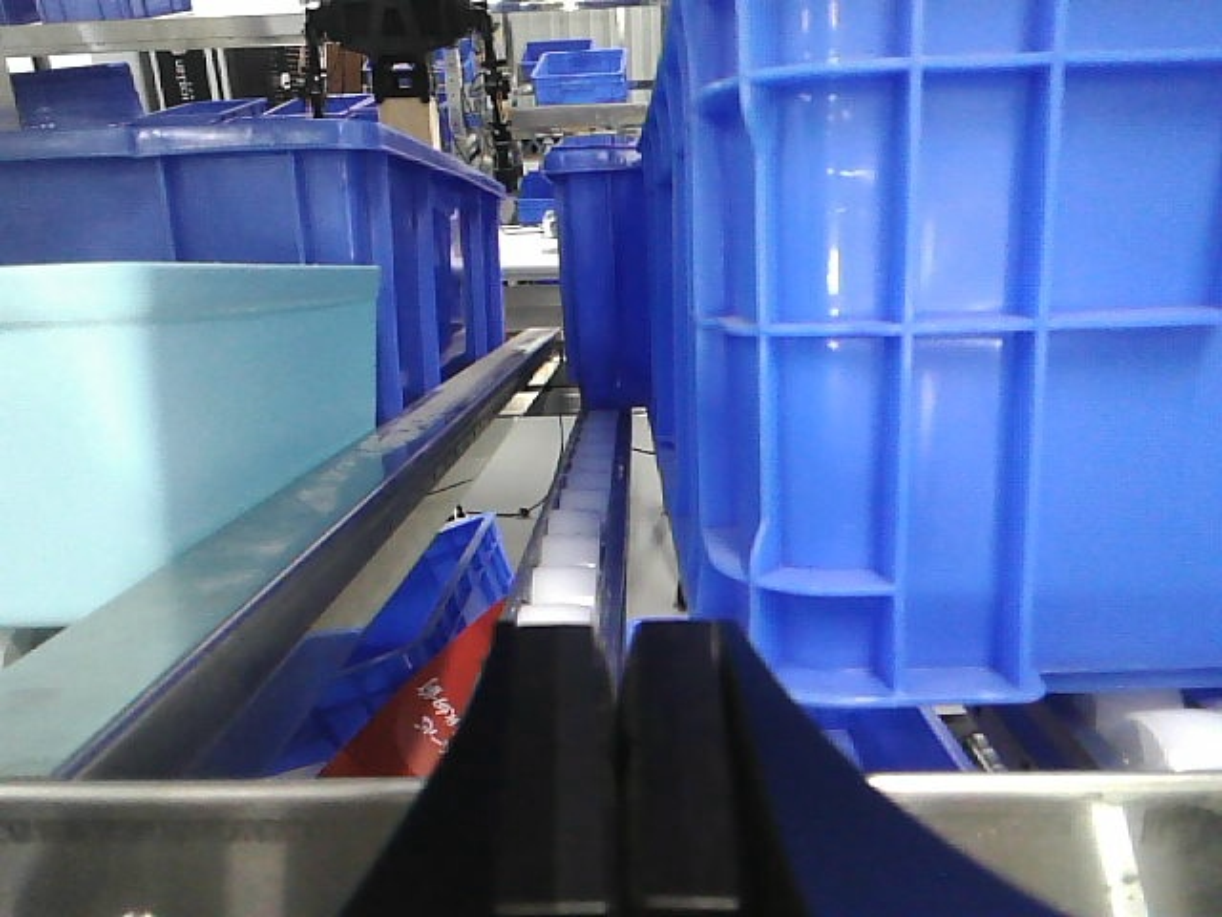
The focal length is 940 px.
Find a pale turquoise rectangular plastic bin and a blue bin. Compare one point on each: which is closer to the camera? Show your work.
Pale turquoise rectangular plastic bin: at (172, 390), depth ≈ 28.0 cm
Blue bin: at (592, 170), depth ≈ 59.0 cm
Depths: 28.0 < 59.0
Answer: pale turquoise rectangular plastic bin
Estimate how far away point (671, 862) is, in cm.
7.3
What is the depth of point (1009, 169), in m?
0.194
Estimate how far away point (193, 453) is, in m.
0.298
